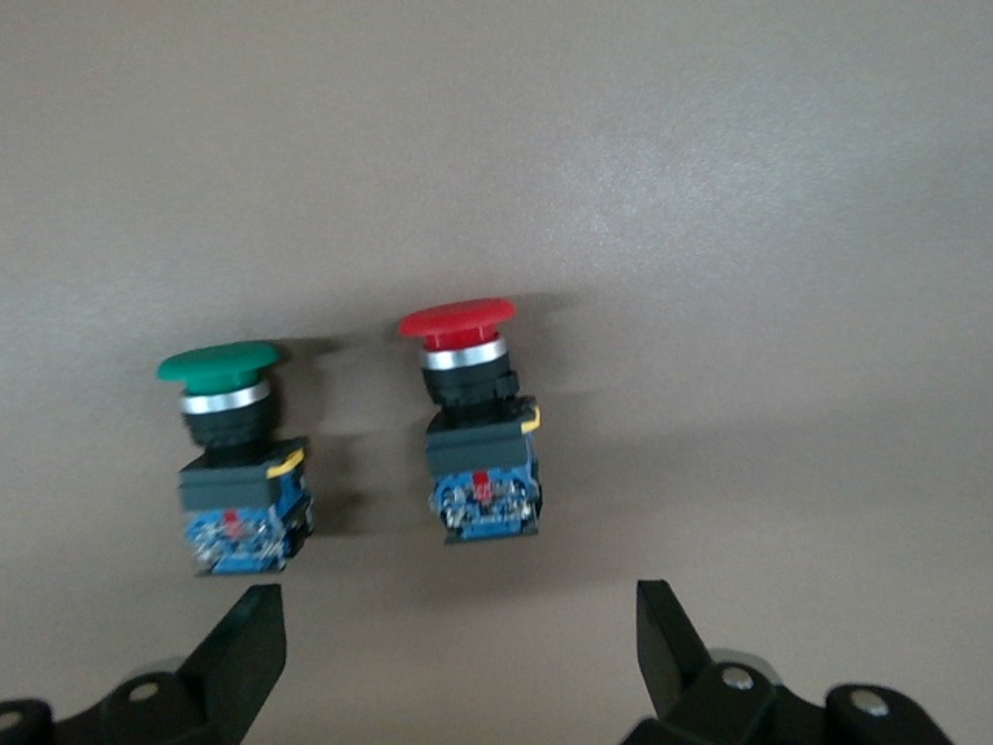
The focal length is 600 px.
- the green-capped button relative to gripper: 8cm to the left, then 6cm up, then 4cm forward.
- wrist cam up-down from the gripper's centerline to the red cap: 7cm up.
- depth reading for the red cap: 19cm.
